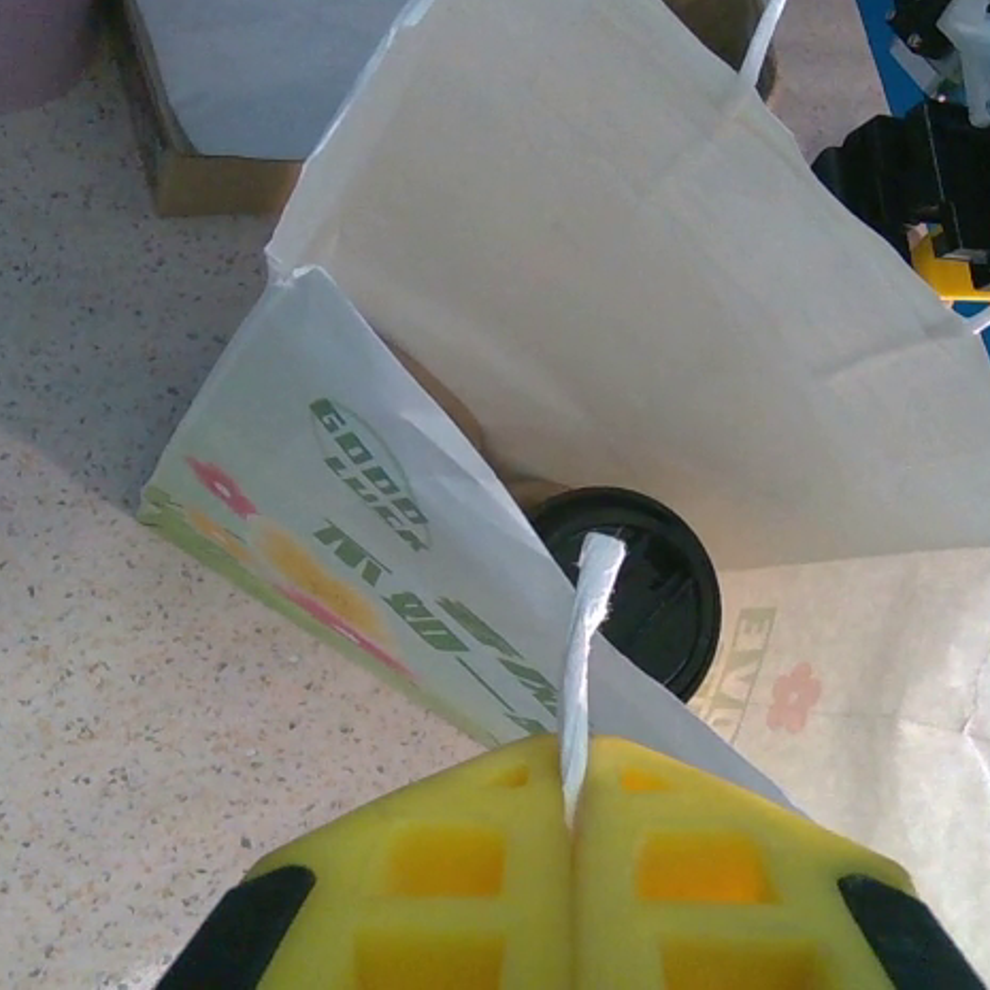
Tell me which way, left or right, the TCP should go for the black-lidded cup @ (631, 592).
With the gripper as reference, the black-lidded cup @ (631, 592) sits to the right.
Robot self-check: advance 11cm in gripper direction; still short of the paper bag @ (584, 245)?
yes
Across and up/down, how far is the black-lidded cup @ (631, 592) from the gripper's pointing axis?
Aligning the claw with the black-lidded cup @ (631, 592) in the gripper's frame takes 2.0cm right and 9.8cm down.
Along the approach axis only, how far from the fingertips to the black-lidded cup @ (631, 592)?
Along where the gripper points, the separation between its tips and the black-lidded cup @ (631, 592) is 17.7cm.
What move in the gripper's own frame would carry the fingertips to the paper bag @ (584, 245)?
In the gripper's own frame, the offset from the fingertips to the paper bag @ (584, 245) is 0.2cm right, 2.2cm up and 18.5cm forward.
